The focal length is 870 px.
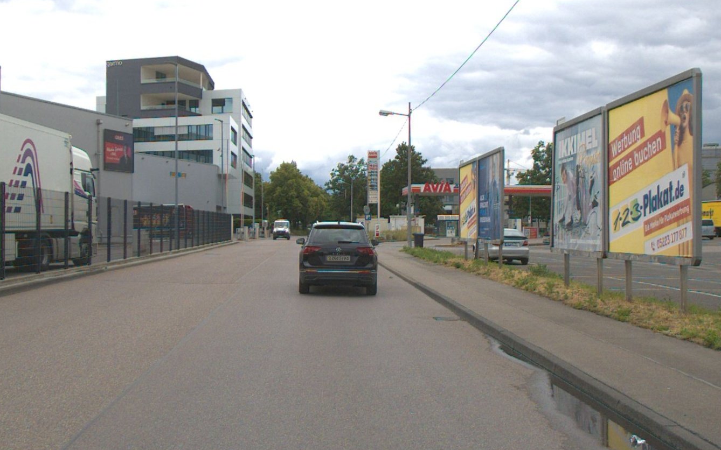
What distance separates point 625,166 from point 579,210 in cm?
289

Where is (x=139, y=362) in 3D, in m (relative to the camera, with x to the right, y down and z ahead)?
(-2.46, 1.46, 9.60)

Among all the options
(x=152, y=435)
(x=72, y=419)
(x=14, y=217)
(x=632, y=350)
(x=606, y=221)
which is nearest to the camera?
(x=152, y=435)

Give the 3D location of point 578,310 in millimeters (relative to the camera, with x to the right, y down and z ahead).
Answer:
(3748, 1410, 15056)

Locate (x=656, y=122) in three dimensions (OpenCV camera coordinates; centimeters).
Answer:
(486, -160, 1443)

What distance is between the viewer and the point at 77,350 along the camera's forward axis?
1043 cm

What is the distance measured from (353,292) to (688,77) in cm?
963

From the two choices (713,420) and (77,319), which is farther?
(77,319)

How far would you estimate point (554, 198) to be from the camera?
20.3 m

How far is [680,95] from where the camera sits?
13.5 m

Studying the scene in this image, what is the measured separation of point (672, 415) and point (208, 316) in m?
9.22

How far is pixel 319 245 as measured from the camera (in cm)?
1898

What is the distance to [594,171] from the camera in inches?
689

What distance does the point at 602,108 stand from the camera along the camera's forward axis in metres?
16.8

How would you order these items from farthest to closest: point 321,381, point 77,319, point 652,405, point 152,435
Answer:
point 77,319
point 321,381
point 652,405
point 152,435

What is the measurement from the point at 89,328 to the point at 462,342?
17.8 feet

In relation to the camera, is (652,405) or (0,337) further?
(0,337)

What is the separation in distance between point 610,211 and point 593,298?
1697mm

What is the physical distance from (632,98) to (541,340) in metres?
5.88

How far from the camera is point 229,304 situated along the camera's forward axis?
16883 millimetres

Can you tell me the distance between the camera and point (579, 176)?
61.2 ft

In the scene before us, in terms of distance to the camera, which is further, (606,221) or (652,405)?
(606,221)

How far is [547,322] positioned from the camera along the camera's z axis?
13255 mm
